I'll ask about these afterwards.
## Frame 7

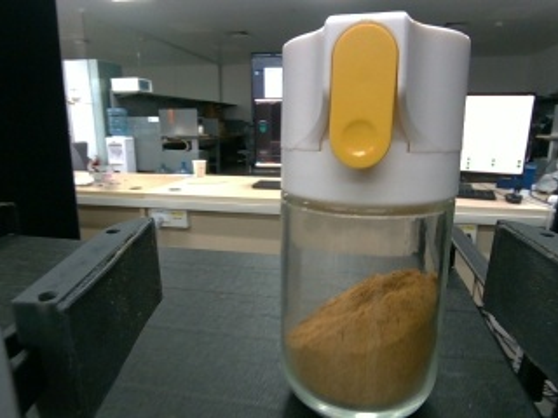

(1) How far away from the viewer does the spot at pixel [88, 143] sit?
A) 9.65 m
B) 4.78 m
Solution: B
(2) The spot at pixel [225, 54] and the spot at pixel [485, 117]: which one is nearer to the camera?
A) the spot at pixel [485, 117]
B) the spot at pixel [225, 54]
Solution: A
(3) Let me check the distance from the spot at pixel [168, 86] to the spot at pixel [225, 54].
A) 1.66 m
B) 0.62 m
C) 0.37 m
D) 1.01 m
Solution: D
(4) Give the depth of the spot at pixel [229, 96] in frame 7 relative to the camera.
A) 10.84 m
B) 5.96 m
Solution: B
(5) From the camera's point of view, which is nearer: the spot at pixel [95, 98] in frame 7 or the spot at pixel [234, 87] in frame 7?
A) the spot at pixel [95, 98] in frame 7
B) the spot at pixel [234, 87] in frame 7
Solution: A
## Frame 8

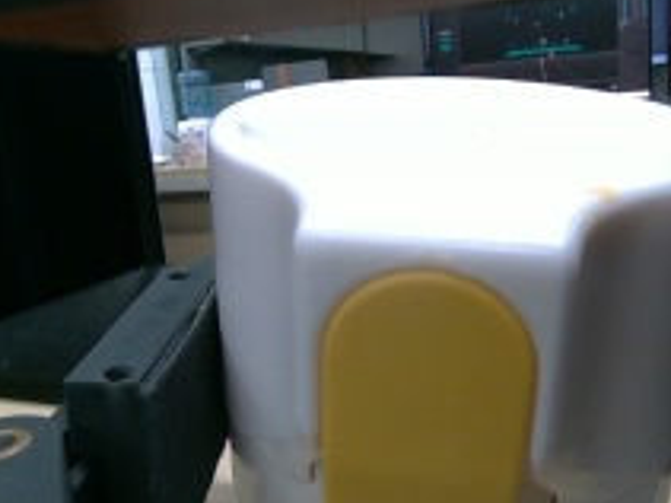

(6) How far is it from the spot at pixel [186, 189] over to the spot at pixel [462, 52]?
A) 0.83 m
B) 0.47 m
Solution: A
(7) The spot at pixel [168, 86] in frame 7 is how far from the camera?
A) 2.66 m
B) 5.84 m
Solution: B
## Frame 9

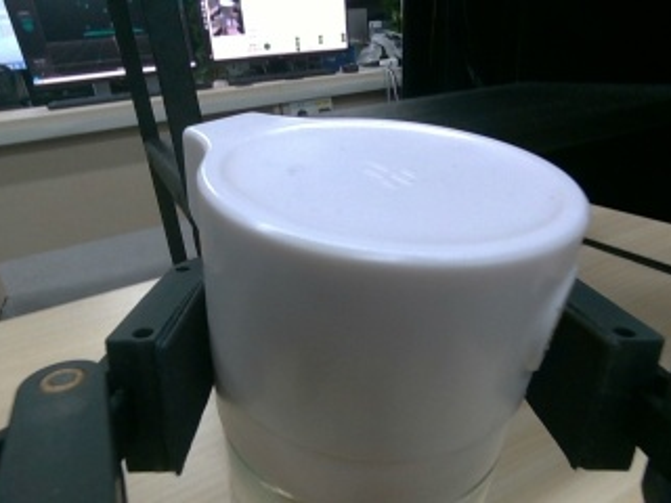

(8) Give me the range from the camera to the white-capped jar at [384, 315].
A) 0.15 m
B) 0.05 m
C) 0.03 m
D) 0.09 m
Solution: B
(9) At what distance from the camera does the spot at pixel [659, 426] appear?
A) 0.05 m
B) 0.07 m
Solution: B
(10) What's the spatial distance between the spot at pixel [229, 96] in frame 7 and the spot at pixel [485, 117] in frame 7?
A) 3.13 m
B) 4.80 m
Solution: B
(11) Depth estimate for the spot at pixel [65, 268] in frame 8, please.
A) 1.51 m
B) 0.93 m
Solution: A
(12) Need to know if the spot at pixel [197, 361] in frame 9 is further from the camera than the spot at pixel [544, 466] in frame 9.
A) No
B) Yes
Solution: A
